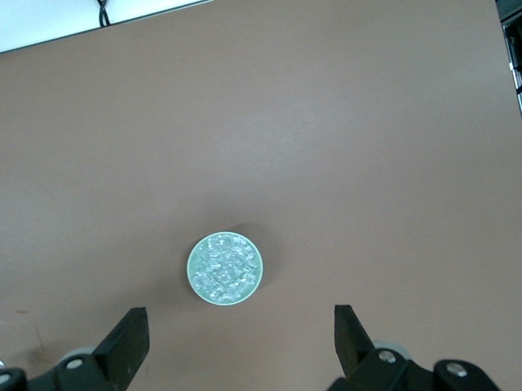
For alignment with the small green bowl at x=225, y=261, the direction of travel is left.
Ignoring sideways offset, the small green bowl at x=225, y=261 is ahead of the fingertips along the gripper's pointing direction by 16 in.
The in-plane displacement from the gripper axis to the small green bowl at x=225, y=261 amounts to 2 in left and 4 in down.
